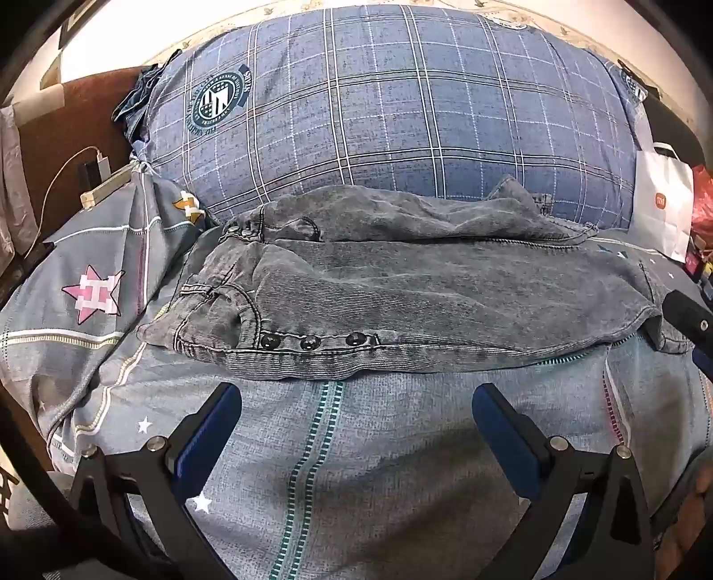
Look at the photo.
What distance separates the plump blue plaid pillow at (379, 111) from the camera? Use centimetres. Maybe 37.8cm.
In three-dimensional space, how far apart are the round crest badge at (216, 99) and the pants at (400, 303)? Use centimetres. It comes to 54.4cm.
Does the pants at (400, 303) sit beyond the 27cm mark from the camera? No.
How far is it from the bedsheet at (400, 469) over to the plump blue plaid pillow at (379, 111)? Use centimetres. That's roughly 48.9cm.
